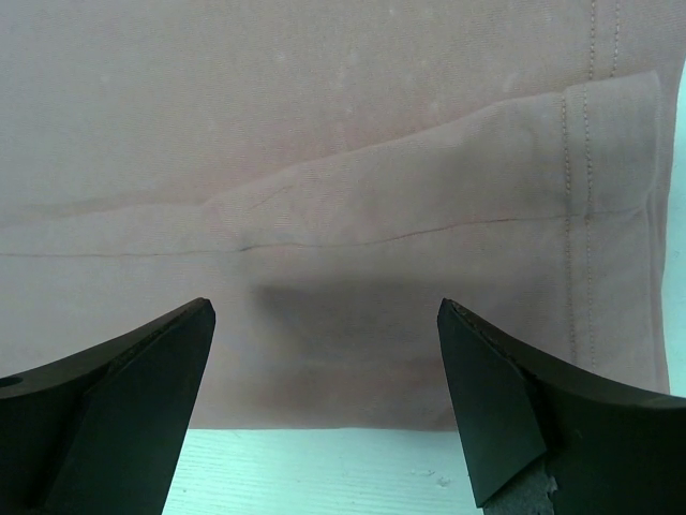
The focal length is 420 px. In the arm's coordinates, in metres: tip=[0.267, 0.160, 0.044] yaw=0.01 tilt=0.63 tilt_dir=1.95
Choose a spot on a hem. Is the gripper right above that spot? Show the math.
Hem: pixel (579, 215)
Going straight down, the gripper lands at: (346, 283)
Gap right in the image: about 0.084 m
Gap up in the image: about 0.033 m
Image right, in the arm's axes = (cos(yaw), sin(yaw)) = (cos(0.01), sin(0.01)) = (1.000, 0.010)
Image up, in the arm's axes = (-sin(yaw), cos(yaw)) = (-0.010, 1.000)
Move = gap right * image right + gap up * image up = 0.084 * (1.000, 0.010) + 0.033 * (-0.010, 1.000) = (0.084, 0.034) m
Goal = tip + move = (0.267, 0.160) + (0.084, 0.034) = (0.351, 0.194) m
Length of the move = sqrt(0.084^2 + 0.034^2) = 0.091 m
Lined up (within 0.02 m)? 0.091 >= 0.02, so no
